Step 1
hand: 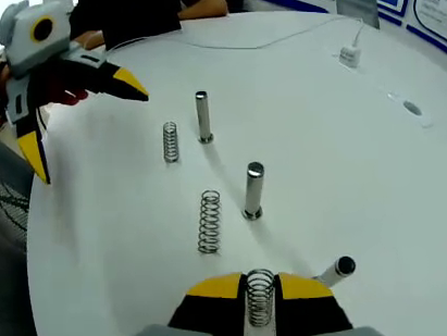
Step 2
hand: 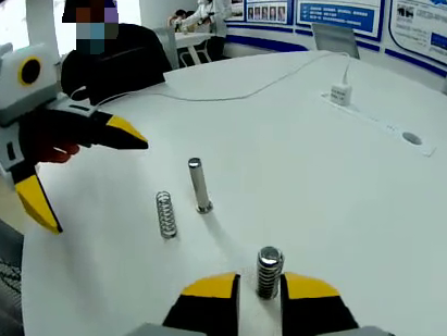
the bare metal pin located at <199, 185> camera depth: 0.203 m
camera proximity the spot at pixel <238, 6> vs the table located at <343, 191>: the table located at <343, 191>
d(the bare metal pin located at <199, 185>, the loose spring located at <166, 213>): 0.049 m
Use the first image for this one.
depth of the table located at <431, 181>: 0.192 m
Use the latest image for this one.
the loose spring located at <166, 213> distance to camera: 0.220 m
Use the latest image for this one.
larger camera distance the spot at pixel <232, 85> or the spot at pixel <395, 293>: the spot at pixel <232, 85>
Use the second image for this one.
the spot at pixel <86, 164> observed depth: 0.316 m
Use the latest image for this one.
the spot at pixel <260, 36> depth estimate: 3.179 m
